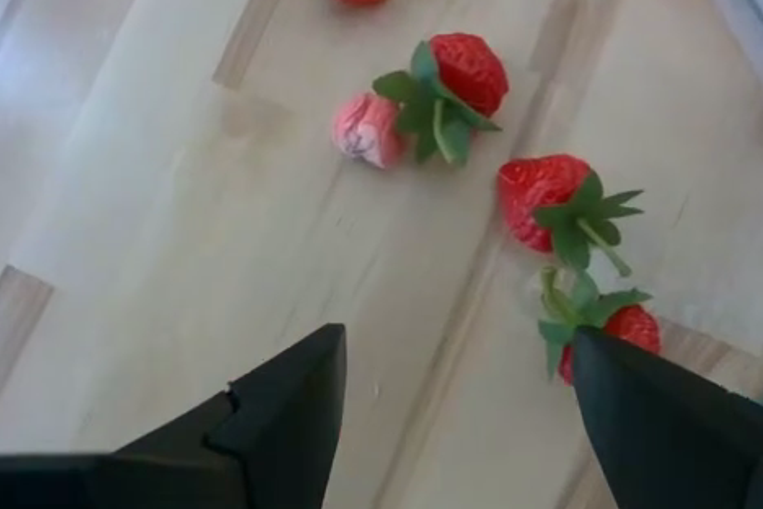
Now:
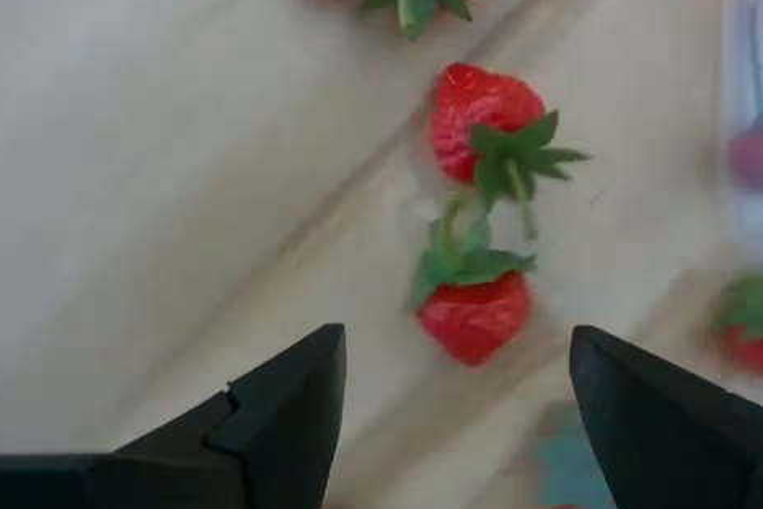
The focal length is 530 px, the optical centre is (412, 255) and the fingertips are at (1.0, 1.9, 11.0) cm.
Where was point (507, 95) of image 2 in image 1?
[552, 173]
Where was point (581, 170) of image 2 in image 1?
[643, 201]
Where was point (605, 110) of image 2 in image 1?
[652, 135]
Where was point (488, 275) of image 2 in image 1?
[602, 320]
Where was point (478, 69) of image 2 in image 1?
[523, 161]
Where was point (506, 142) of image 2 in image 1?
[567, 209]
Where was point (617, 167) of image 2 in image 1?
[690, 173]
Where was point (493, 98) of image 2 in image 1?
[541, 182]
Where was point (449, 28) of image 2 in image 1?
[487, 143]
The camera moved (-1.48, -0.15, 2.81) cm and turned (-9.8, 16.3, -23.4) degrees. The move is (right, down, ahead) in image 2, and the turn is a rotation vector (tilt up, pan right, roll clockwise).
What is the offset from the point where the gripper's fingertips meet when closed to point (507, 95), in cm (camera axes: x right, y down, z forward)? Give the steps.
In image 1: (552, 173)
Lens distortion: small
With the camera's turn undone = (552, 173) rotated by (9.8, -16.3, 23.4) degrees = (443, 117)
Shift in x = 443 - 507 = -64 px
Pixels from centre = 443 - 412 = 31 px
Depth = (focal length × move right - pixels from centre × move ahead) / shift = (530 × (-1.48) - 31 × 2.81) / (-64) = (-784.4 - 87.11) / (-64) = -871.51 / (-64) = 13.6 cm
Right of the camera = (x - centre x) × depth / focal length = (507 - 412) × 13.6 / 530 = 2.4 cm
Down from the camera = (y - centre y) × depth / focal length = (95 - 255) × 13.6 / 530 = -4.1 cm
From the fingertips = (right, down, depth) - fingertips = (2.4, -4.1, 13.6) - (1.0, 1.9, 11.0) = (1.4, -6.0, 2.6) cm
If I closed now, would that point be between the fingertips? no
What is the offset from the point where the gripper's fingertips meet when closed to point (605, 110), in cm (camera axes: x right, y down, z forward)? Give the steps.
In image 1: (652, 135)
Lens distortion: small
With the camera's turn undone = (652, 135) rotated by (9.8, -16.3, 23.4) degrees = (539, 126)
Shift in x = 539 - 605 = -66 px
Pixels from centre = 539 - 412 = 127 px
Depth = (focal length × move right - pixels from centre × move ahead) / shift = (530 × (-1.48) - 127 × 2.81) / (-66) = (-784.4 - 356.87) / (-66) = -1141.27 / (-66) = 17.3 cm
Right of the camera = (x - centre x) × depth / focal length = (605 - 412) × 17.3 / 530 = 6.3 cm
Down from the camera = (y - centre y) × depth / focal length = (110 - 255) × 17.3 / 530 = -4.7 cm
From the fingertips = (right, down, depth) - fingertips = (6.3, -4.7, 17.3) - (1.0, 1.9, 11.0) = (5.3, -6.6, 6.3) cm
If I closed now, would that point be between the fingertips? no
